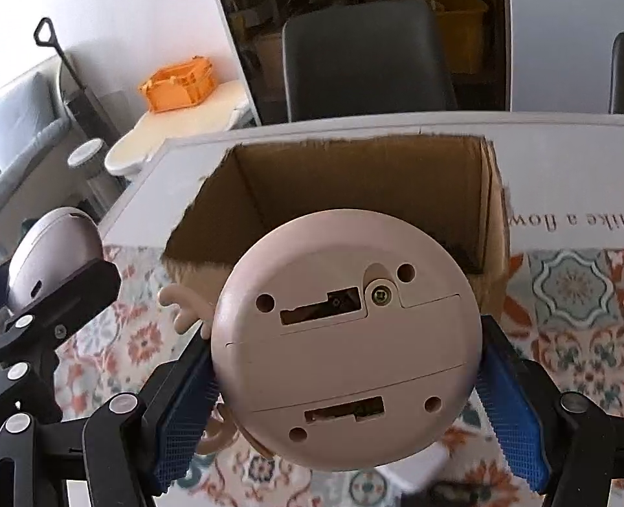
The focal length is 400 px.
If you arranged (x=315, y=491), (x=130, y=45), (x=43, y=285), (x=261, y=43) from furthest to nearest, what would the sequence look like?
1. (x=130, y=45)
2. (x=261, y=43)
3. (x=315, y=491)
4. (x=43, y=285)

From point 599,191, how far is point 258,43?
113.2 centimetres

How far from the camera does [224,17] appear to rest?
1.07 meters

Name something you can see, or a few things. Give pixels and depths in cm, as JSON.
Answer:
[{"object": "pink round toy", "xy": [343, 344], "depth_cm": 9.2}]

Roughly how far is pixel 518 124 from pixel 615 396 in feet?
1.42

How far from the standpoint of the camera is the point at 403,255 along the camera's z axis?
93mm

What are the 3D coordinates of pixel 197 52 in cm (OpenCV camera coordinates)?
(-52.0, -86.3, 154.3)

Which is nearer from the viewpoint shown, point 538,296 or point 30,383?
point 30,383

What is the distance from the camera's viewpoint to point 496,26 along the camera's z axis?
3.044ft

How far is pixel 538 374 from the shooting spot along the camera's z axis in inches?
3.06

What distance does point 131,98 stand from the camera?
1810mm

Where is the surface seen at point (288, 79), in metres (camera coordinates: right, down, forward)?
(-0.063, -0.418, 0.904)

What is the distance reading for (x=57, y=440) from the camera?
0.223 feet

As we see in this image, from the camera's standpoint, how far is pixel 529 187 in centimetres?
43.7

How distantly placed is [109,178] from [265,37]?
2.919ft

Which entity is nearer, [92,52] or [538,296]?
[538,296]

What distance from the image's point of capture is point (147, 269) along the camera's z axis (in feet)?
1.68

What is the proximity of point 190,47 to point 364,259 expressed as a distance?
5.838 ft
